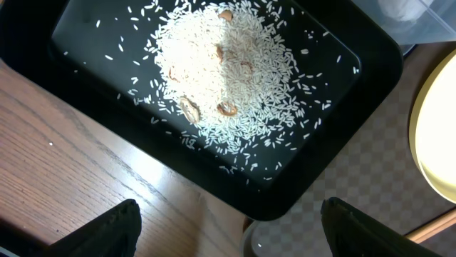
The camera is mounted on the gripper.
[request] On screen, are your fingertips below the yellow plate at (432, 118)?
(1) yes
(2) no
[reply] (1) yes
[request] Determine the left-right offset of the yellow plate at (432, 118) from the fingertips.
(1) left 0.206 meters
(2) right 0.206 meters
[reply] (2) right 0.206 meters
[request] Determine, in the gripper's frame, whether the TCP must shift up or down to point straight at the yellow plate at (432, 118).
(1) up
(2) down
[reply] (2) down
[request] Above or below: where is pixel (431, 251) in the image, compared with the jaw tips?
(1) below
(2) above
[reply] (1) below
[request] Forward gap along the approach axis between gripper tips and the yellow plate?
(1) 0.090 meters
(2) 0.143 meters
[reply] (2) 0.143 meters
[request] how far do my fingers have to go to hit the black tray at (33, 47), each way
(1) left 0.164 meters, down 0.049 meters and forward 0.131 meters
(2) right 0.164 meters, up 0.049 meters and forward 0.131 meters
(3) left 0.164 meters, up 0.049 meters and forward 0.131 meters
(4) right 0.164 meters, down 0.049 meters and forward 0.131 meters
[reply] (3) left 0.164 meters, up 0.049 meters and forward 0.131 meters
